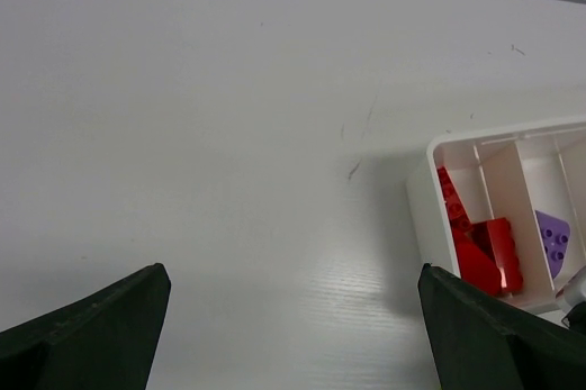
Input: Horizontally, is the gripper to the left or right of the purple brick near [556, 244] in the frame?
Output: Left
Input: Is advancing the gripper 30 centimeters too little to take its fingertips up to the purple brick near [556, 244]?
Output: No
